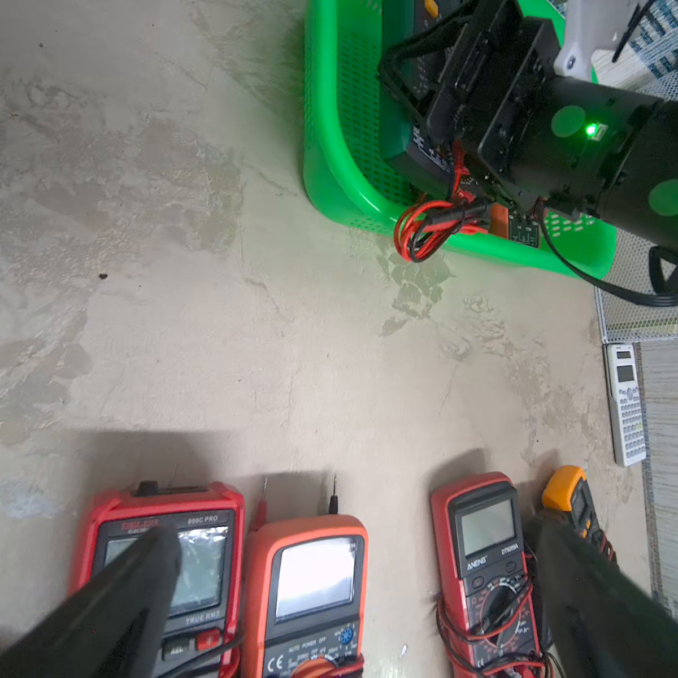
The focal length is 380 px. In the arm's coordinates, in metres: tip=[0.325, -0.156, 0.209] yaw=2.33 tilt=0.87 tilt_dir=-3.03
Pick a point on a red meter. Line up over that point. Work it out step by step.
Red meter: pixel (200, 512)
Spot straight below the gripper: (191, 459)
Error right in the image ≈ -0.004 m
Error up in the image ≈ -0.021 m
Image right, in the arm's axes = (cos(yaw), sin(yaw)) = (cos(2.33), sin(2.33)) = (-0.688, 0.725)
Image up, in the arm's axes = (-sin(yaw), cos(yaw)) = (-0.725, -0.688)
Move = error right × image right + error up × image up = -0.004 × (-0.688, 0.725) + (-0.021) × (-0.725, -0.688) = (0.018, 0.012) m
New position = tip + move = (0.325, -0.156) + (0.018, 0.012) = (0.343, -0.144) m
Length of the move = √(0.018² + 0.012²) = 0.022 m
Lined up already (within 0.02 m)? 0.022 ≥ 0.02, so no
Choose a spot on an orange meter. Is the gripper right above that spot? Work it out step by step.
Orange meter: pixel (305, 575)
Spot straight below the gripper: (191, 459)
Error right in the image ≈ 0.062 m
Error up in the image ≈ -0.066 m
Image right, in the arm's axes = (cos(yaw), sin(yaw)) = (cos(2.33), sin(2.33)) = (-0.688, 0.725)
Image up, in the arm's axes = (-sin(yaw), cos(yaw)) = (-0.725, -0.688)
Move = error right × image right + error up × image up = 0.062 × (-0.688, 0.725) + (-0.066) × (-0.725, -0.688) = (0.005, 0.090) m
New position = tip + move = (0.325, -0.156) + (0.005, 0.090) = (0.330, -0.066) m
Length of the move = √(0.005² + 0.090²) = 0.090 m
Lined up (within 0.02 m)? 0.090 ≥ 0.02, so no
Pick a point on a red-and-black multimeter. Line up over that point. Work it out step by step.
Red-and-black multimeter: pixel (486, 611)
Spot straight below the gripper: (191, 459)
Error right in the image ≈ 0.244 m
Error up in the image ≈ -0.136 m
Image right, in the arm's axes = (cos(yaw), sin(yaw)) = (cos(2.33), sin(2.33)) = (-0.688, 0.725)
Image up, in the arm's axes = (-sin(yaw), cos(yaw)) = (-0.725, -0.688)
Move = error right × image right + error up × image up = 0.244 × (-0.688, 0.725) + (-0.136) × (-0.725, -0.688) = (-0.069, 0.270) m
New position = tip + move = (0.325, -0.156) + (-0.069, 0.270) = (0.256, 0.114) m
Length of the move = √((-0.069)² + 0.270²) = 0.279 m
Lined up already (within 0.02 m)? 0.279 ≥ 0.02, so no
